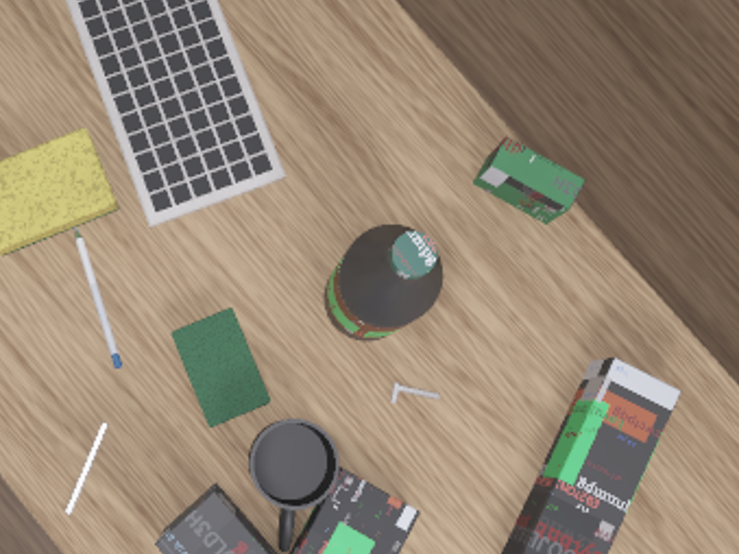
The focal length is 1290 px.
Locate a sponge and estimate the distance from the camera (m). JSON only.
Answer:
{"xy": [221, 367], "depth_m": 1.103}

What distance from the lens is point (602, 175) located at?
1892 mm

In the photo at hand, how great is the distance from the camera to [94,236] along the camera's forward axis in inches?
44.69

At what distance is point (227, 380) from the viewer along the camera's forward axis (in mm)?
1103

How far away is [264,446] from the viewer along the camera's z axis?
1126mm

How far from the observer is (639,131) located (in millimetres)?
1906

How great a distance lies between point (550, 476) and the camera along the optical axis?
3.640ft

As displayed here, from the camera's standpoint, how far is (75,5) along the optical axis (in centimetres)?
114.3

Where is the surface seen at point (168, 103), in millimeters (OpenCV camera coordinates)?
(-179, -155, 1139)

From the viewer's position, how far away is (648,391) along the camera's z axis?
43.28 inches

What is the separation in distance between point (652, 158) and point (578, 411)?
86.0cm

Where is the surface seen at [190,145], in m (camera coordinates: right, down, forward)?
(-0.159, -0.117, 1.137)
